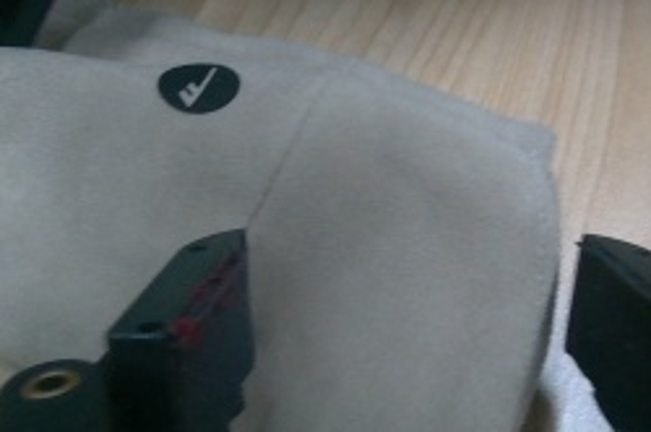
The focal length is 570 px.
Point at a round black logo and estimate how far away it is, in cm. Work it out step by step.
Position in the image: (199, 87)
Endpoints: (160, 88), (238, 88)
Size in pixels = 238 - 160 = 78 px
Real size ~ 1.3 cm
Depth = focal length * real size / size in pixels = 570 * 1.3 / 78 = 9.5 cm
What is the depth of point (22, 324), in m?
0.09
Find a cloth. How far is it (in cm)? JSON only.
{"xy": [16, 183], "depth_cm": 9.4}
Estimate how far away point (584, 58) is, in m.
0.15
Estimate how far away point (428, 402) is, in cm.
8.3
